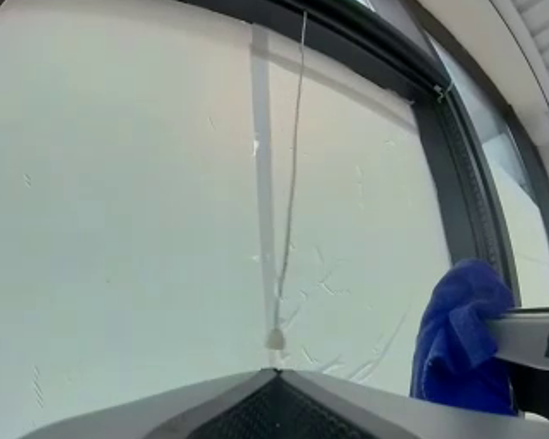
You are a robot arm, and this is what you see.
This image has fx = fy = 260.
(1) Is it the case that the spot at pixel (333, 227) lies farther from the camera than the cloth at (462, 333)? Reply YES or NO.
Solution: YES
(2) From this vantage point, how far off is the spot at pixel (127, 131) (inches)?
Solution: 9.4 in
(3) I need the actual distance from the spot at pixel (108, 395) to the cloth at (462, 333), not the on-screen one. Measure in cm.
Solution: 26.0 cm
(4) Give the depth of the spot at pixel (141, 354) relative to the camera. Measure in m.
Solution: 0.180 m
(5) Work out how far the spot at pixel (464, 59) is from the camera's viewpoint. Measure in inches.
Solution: 49.3 in
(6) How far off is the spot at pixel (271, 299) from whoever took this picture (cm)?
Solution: 25.1 cm
